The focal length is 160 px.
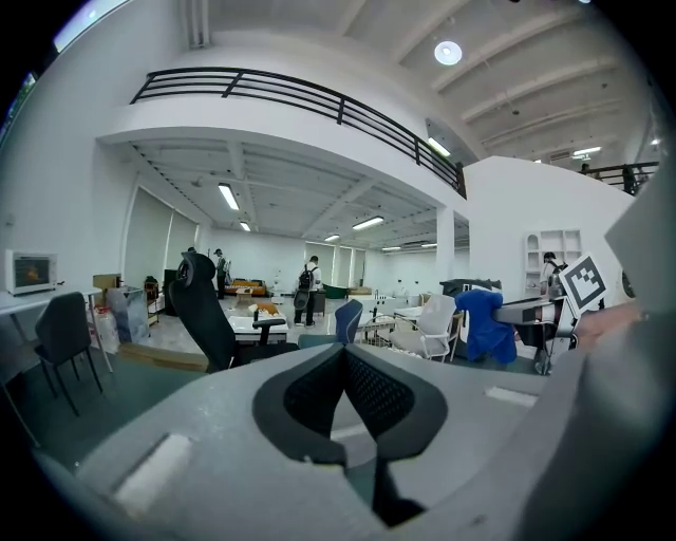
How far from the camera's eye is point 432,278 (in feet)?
16.629

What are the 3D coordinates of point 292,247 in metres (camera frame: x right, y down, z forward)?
(-1.723, -0.693, 5.580)

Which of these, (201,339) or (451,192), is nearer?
(201,339)

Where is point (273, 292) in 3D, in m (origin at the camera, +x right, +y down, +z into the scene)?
(-2.384, 0.898, 5.402)

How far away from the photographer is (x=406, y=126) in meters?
2.357

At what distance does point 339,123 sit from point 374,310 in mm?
2493

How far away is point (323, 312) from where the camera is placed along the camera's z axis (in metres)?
4.460

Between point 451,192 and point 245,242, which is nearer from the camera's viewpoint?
point 451,192

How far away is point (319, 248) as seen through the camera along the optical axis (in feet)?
19.091

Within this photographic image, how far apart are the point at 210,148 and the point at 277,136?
1244 mm

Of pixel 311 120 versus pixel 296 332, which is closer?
pixel 311 120

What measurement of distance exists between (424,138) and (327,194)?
7.877 ft

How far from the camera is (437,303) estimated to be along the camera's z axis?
1.525 metres

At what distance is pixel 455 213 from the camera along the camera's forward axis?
2670 millimetres

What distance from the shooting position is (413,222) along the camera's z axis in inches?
145.66

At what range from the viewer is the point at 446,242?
2467mm

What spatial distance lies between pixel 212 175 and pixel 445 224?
4199mm
